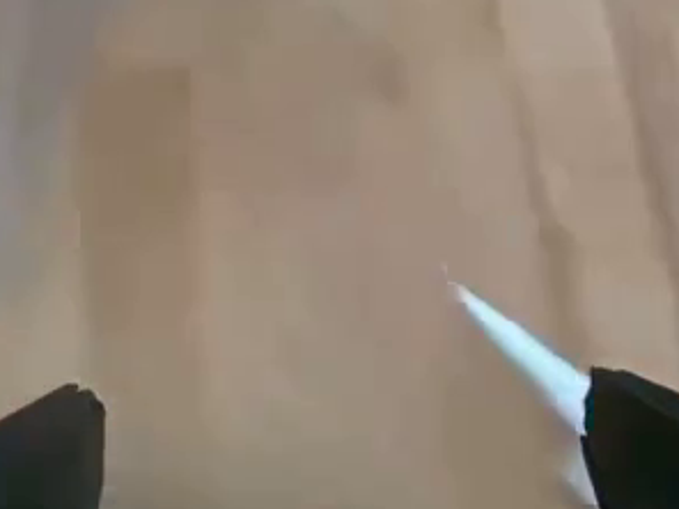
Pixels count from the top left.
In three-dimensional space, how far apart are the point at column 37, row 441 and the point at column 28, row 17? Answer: 30.2 cm
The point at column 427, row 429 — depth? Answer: 29.3 cm
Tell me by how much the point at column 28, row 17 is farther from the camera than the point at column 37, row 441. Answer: 24.9 cm
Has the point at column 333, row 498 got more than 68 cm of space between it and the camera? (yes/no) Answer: No
